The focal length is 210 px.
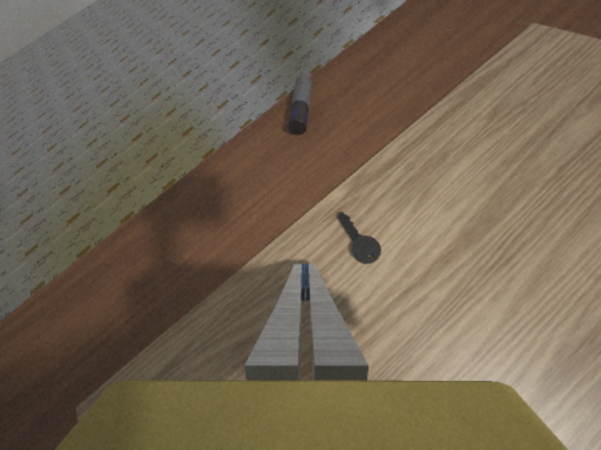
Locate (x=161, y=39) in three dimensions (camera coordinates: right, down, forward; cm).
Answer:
(-121.6, -162.7, 181.8)

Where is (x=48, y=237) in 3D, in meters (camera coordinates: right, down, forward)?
(-1.410, 0.069, 1.165)

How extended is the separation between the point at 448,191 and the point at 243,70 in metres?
1.665

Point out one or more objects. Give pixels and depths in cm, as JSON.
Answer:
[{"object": "key", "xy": [360, 241], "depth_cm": 15.2}, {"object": "battery", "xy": [299, 106], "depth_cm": 20.2}]

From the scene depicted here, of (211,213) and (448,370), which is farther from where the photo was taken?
(211,213)

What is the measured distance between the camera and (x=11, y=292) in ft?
3.501

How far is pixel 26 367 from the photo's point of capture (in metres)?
0.176

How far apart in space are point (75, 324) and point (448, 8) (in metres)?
0.500

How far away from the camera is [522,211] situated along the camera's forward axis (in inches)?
5.56

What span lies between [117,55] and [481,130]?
9.395 ft

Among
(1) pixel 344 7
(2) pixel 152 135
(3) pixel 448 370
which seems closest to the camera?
(3) pixel 448 370

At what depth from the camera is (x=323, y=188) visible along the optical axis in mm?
183

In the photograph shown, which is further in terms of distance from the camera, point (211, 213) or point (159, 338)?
point (211, 213)

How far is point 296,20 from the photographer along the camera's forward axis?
4.892ft

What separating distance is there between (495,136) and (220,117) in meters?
1.389

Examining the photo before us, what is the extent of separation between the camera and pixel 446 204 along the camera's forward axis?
0.503ft

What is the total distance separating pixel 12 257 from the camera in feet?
3.817

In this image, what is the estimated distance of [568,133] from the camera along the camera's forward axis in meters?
0.155
